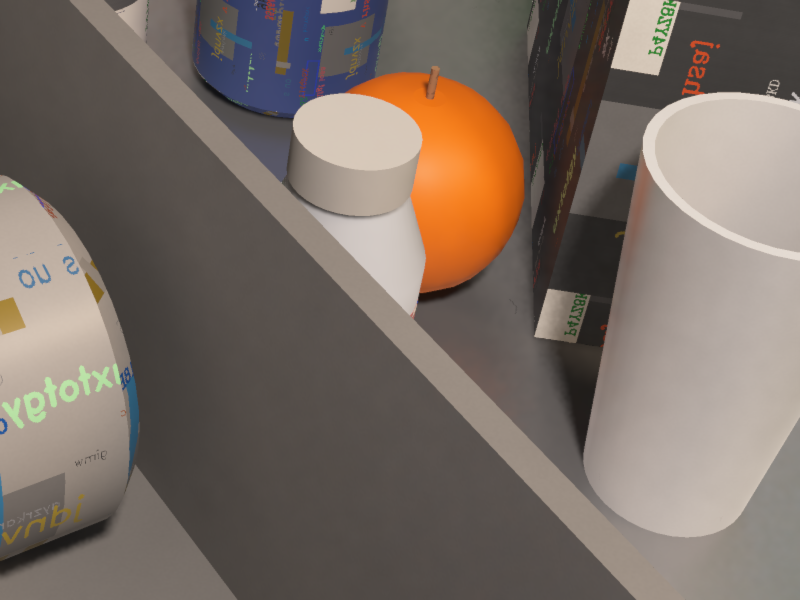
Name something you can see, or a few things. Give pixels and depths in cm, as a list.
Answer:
- cup [702,317]: 39.8 cm

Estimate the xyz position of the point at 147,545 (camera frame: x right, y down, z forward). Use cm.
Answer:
(-6.4, 6.2, 42.0)

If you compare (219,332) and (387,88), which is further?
(387,88)

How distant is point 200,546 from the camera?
420mm

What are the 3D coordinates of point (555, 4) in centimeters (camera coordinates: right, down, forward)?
(5.4, -10.3, 57.5)

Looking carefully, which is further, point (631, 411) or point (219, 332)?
point (631, 411)

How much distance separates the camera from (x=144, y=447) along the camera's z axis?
1.415 ft

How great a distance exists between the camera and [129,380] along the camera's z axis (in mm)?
374

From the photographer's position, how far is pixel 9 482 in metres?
0.36

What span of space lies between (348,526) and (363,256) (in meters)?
0.07

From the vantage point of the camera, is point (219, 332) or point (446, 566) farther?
point (219, 332)

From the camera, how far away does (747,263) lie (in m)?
0.38

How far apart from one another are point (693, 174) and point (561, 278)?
0.07 meters

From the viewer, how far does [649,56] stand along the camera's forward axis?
1.450 feet

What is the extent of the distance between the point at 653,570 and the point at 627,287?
5.73 inches

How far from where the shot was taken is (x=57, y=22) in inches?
15.68

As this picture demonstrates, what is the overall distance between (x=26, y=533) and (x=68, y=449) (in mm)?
24

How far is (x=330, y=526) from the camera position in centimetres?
35.9
